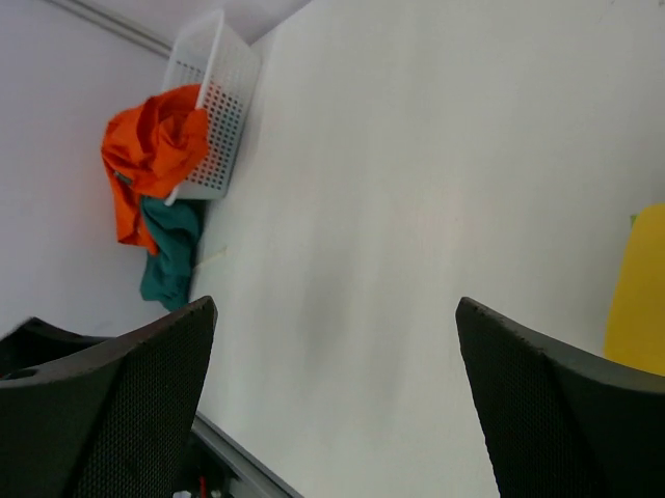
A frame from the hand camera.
Let me know the depth of the spot at pixel [336, 57]. Answer in inches. Roughly is fine. Say it as you would aloud. -> Twenty-three inches.
camera to the spot at pixel [306, 404] distance pls
Answer in inches. Roughly is fine. Say it as you would aloud. -> Twenty inches.
Report the depth value at the spot at pixel [559, 308]. Answer in inches. Roughly is fine. Say it as you would aloud. -> Twelve inches.
How far off is the spot at pixel [55, 319] from whoever took this picture? Answer in inches. Roughly is fine. Say it as you would aloud. -> Thirty inches.
Which is nearer to the camera, would you say: the spot at pixel [204, 352] or the spot at pixel [358, 300]? -> The spot at pixel [204, 352].
